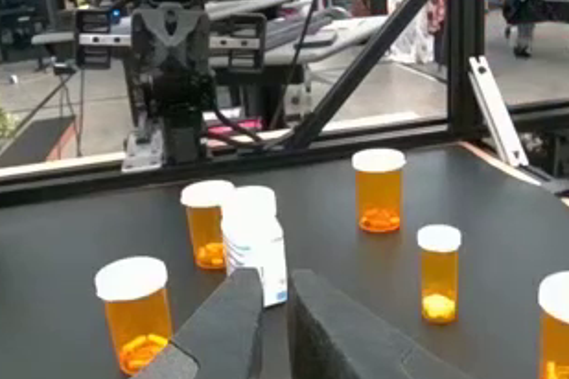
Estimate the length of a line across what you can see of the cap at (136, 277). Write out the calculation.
Physical size: about 4.4 cm
Edges: (97, 284), (166, 272)
Size in pixels = sqrt((166 - 97)^2 + (284 - 272)^2) = 70 px
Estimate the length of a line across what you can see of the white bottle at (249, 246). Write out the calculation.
Physical size: about 4.3 cm
Edges: (224, 250), (283, 242)
Size in pixels = sqrt((283 - 224)^2 + (250 - 242)^2) = 60 px
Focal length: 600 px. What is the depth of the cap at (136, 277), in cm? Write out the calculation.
Distance = focal length * physical size / size in pixels = 600 * 4.4 / 70 = 37.7 cm
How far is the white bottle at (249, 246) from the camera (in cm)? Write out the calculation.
Distance = focal length * physical size / size in pixels = 600 * 4.3 / 60 = 43.0 cm
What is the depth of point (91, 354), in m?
0.42
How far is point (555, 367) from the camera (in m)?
0.31
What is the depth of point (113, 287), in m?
0.38
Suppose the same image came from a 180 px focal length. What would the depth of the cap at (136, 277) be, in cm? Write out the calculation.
Distance = focal length * physical size / size in pixels = 180 * 4.4 / 70 = 11.3 cm
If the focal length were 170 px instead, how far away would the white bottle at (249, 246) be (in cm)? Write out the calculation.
Distance = focal length * physical size / size in pixels = 170 * 4.3 / 60 = 12.2 cm
